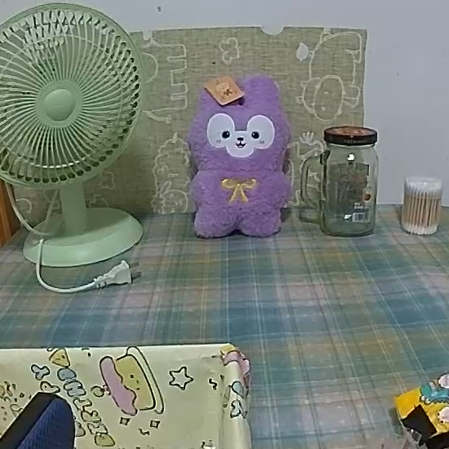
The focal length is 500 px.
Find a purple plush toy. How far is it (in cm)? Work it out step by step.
Position in the image: (241, 165)
Edge pixels: (194, 156), (285, 155)
Apparent size = sqrt((285 - 194)**2 + (156 - 155)**2) = 91 px
Actual size ~ 12.4 cm
Distance from the camera = focal length * actual size / apparent size = 500 * 12.4 / 91 = 68.1 cm
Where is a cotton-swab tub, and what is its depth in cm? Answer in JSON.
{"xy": [422, 206], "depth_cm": 67.5}
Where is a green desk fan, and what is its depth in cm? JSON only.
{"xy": [53, 124], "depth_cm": 49.3}
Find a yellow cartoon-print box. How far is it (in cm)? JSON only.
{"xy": [110, 402], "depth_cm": 28.3}
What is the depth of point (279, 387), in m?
0.398
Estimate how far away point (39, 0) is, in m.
0.617
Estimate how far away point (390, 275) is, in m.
0.577
